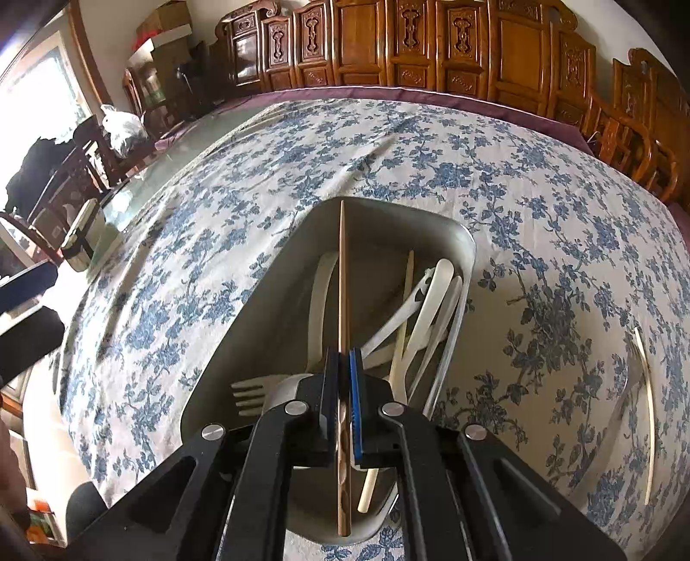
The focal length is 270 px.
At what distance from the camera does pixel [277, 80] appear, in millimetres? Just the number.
1082
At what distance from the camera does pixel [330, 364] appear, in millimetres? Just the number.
107
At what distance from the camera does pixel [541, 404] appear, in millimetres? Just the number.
140
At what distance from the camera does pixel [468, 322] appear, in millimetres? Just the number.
186
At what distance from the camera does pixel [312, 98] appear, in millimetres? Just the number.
893
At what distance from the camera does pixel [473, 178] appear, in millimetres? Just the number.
281
